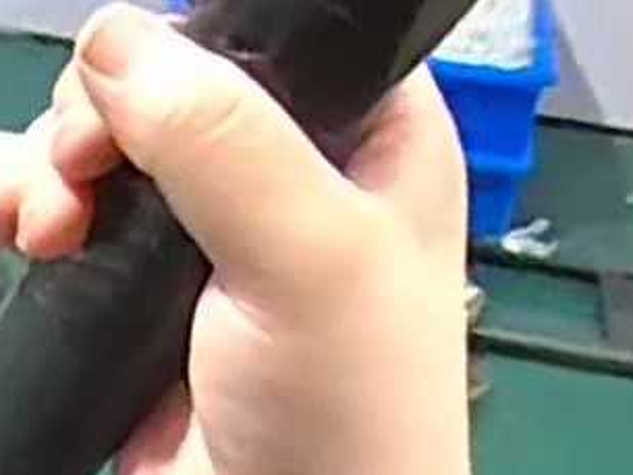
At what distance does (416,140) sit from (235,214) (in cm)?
4.9

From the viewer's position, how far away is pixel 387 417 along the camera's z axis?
9.98 inches

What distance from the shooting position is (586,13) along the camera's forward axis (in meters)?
0.803

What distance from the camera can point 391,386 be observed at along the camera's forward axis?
0.253 metres

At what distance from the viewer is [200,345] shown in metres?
0.251

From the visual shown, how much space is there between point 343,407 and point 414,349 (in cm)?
1.7

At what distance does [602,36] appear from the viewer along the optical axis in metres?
0.829

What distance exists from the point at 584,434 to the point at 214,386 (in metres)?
0.461

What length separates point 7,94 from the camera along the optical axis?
3.146 ft

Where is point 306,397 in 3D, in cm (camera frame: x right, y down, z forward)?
(-0.2, 2.6, 24.6)

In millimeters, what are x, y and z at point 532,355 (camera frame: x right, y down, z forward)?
(97, 53, 695)

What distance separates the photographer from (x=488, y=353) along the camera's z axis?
26.87 inches

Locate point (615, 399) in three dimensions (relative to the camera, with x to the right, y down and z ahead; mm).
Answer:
(135, 73, 699)

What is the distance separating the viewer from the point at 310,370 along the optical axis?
0.244 metres

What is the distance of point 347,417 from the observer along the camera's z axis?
0.817 feet
